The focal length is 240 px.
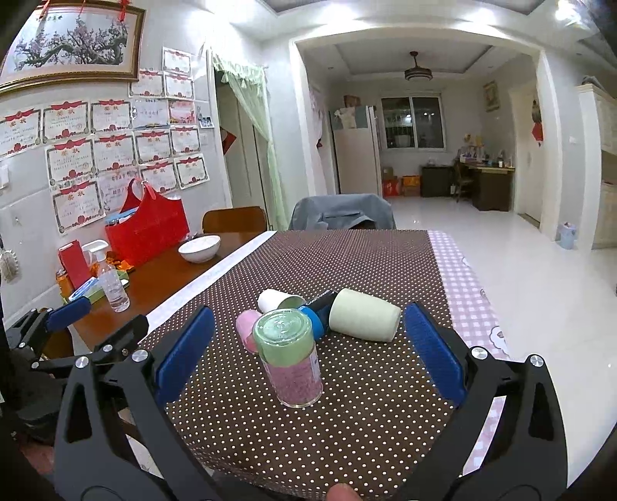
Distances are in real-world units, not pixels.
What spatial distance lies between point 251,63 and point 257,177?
4.120 ft

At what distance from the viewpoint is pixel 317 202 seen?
45.06 inches

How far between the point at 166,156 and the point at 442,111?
15.936 feet

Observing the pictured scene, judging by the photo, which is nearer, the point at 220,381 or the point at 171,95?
the point at 220,381

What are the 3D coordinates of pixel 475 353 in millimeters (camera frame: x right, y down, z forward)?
(60, 41, 62)

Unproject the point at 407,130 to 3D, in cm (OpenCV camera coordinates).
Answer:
(204.4, -222.8, 422.1)

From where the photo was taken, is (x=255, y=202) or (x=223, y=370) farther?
(x=255, y=202)

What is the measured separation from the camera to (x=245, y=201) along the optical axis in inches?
99.68

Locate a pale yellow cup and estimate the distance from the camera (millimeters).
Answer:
(364, 315), 336 millimeters

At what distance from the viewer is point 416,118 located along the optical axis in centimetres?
405.8

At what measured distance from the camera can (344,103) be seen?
3716 millimetres

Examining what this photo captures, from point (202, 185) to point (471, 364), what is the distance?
164.1cm

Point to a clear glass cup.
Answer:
[290,357]

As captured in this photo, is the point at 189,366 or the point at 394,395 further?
the point at 394,395

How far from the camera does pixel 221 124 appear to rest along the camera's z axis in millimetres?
2246

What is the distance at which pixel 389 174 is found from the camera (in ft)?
14.978

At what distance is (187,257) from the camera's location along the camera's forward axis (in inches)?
29.03

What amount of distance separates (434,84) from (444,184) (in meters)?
2.129

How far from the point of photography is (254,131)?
2297 mm
